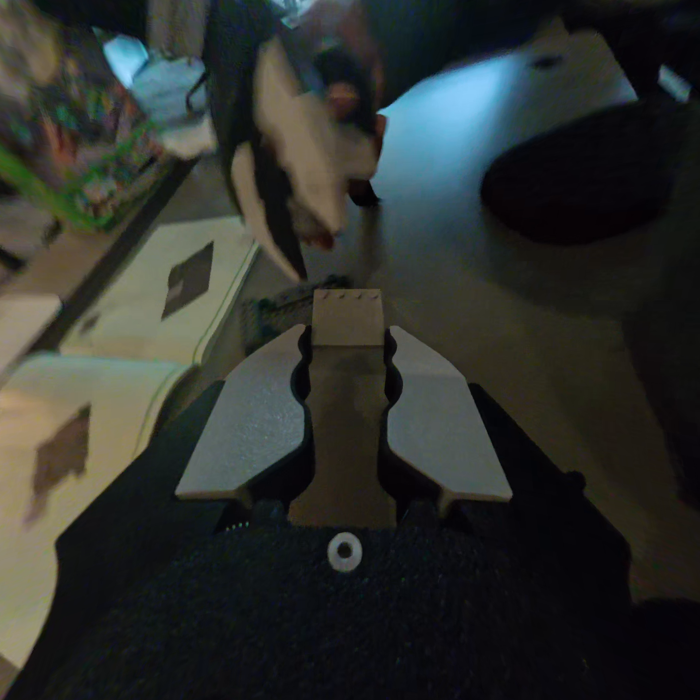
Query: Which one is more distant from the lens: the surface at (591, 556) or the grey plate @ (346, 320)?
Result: the grey plate @ (346, 320)
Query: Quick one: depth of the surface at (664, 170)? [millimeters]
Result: ~211 mm
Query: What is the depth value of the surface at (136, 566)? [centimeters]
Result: ~5.0 cm
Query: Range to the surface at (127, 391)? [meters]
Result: ~0.225 m
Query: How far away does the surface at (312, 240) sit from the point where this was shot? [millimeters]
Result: ~194 mm
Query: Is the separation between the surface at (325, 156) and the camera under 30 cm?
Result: yes
